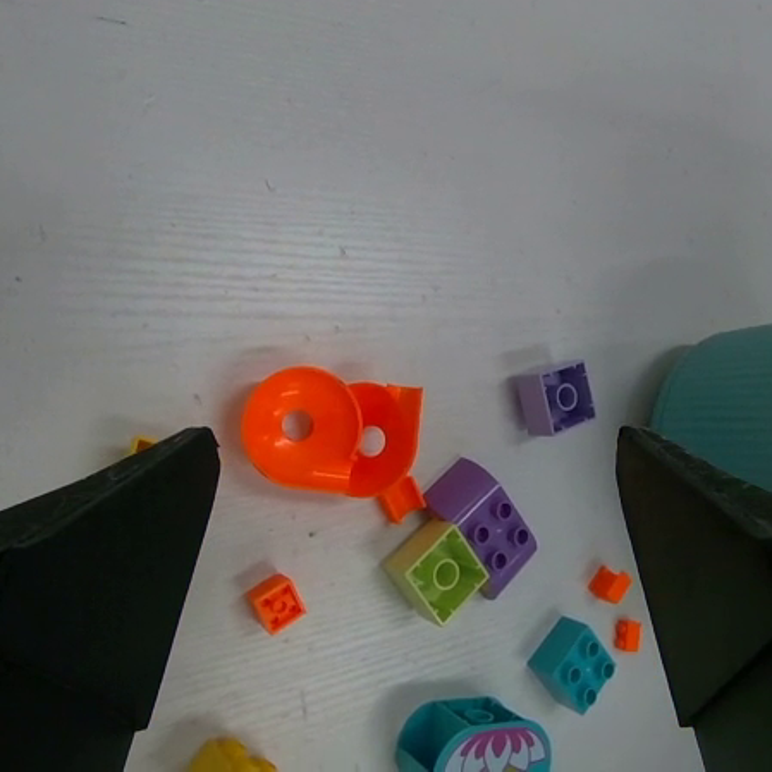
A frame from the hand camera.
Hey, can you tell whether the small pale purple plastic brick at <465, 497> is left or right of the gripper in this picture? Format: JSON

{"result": "right"}

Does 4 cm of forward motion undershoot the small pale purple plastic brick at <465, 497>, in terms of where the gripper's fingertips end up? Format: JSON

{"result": true}

